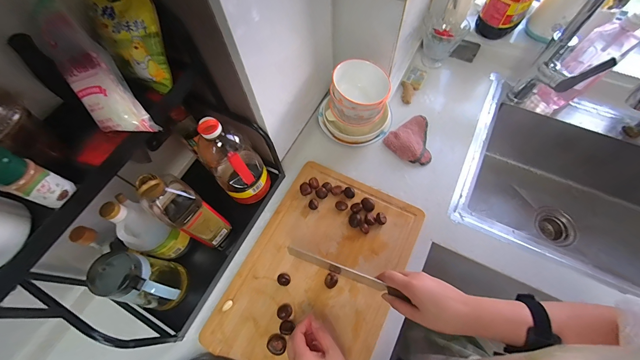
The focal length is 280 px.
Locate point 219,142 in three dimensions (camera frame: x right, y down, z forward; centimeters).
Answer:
(-17.4, -6.4, 48.6)

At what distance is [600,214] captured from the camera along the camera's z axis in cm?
81.4

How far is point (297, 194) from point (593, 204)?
0.88 meters

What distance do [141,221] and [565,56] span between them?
1.06 meters

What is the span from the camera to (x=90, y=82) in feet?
1.14

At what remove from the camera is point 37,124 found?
0.35 meters

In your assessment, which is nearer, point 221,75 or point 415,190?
point 221,75

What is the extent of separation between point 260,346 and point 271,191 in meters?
0.32

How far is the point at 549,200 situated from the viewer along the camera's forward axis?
0.84 metres

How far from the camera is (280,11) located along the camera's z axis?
0.98 meters

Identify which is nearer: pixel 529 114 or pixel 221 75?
pixel 221 75

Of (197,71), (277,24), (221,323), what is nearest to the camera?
(197,71)

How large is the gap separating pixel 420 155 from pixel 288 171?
1.067 ft

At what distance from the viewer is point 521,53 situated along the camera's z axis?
766mm

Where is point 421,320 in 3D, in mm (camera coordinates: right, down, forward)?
(142, 195, 390)

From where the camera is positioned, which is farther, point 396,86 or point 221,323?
point 396,86

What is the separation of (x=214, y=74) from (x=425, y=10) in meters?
0.60

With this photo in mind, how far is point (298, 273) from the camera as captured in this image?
566 mm

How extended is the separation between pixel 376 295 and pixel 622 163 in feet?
2.63

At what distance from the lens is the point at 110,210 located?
1.452ft

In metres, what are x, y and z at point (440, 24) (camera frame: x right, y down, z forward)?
(0.328, -0.426, 0.766)

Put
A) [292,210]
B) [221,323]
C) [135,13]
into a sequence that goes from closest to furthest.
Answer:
[135,13], [221,323], [292,210]

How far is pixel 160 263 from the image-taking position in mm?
534
